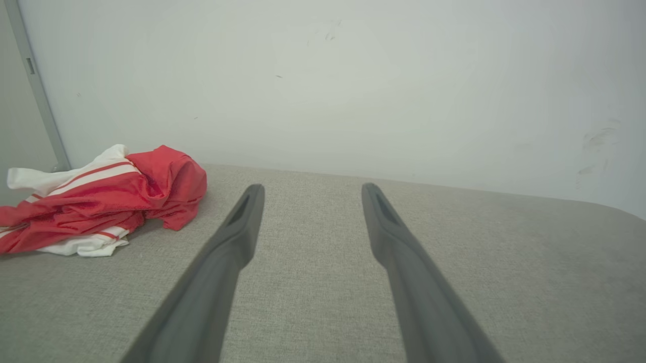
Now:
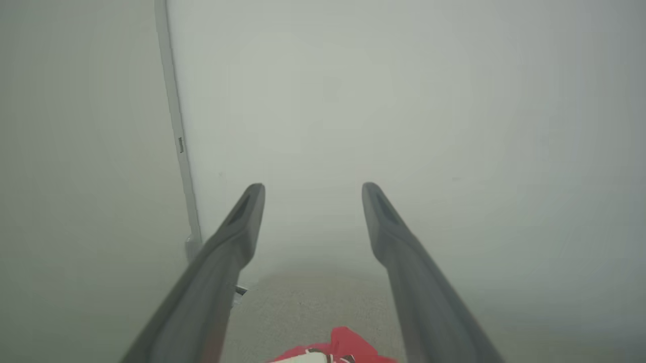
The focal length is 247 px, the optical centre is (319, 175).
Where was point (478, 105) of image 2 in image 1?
[281, 14]
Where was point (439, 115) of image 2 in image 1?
[255, 24]
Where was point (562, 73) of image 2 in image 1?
out of view
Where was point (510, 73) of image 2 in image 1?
out of view
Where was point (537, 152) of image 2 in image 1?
[327, 50]
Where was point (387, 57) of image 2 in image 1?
out of view
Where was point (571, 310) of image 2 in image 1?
[376, 174]
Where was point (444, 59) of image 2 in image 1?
out of view
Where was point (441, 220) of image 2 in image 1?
[276, 115]
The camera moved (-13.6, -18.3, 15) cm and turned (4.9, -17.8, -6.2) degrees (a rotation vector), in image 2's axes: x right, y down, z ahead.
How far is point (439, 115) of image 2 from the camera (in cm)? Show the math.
Same point in image 1: (255, 24)
Lens distortion: small
With the camera's turn undone = (255, 24) rotated by (-4.9, 17.8, 6.2) degrees = (349, 53)
Shift in x = 349 - 439 = -90 px
Pixels from centre = 349 - 319 = 30 px
Depth = (focal length × move right - pixels from centre × move ahead) / shift = (247 × (-13.6) - 30 × 15) / (-90) = (-3359.2 - 450) / (-90) = -3809.2 / (-90) = 42.3 cm
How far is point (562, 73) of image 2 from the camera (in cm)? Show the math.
Same point in image 1: out of view, so can't triangulate
Estimated depth ≈ 33.5 cm
